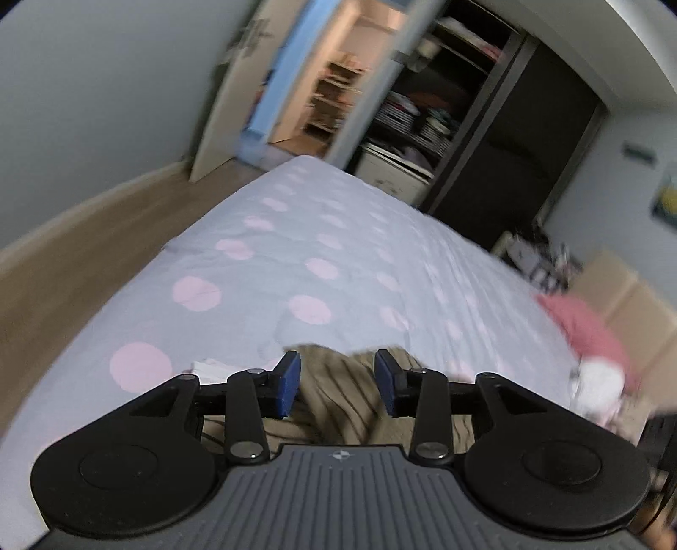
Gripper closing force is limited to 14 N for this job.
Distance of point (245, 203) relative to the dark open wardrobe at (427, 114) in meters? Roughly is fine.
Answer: 2.2 metres
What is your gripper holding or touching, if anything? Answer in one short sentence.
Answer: There is nothing held between the fingers, though it's unclear whether they are touching the striped cloth.
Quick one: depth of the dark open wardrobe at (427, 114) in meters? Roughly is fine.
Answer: 2.4 metres
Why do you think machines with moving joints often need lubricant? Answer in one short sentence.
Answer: Lubricant reduces friction and wear between the moving parts.
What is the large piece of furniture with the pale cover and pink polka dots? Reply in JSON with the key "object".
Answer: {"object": "bed"}
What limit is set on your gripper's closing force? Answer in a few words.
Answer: 14 N
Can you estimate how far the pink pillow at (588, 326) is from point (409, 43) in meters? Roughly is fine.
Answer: 2.3 metres
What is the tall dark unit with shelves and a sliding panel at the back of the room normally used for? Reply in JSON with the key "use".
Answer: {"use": "storing clothes and other belongings"}
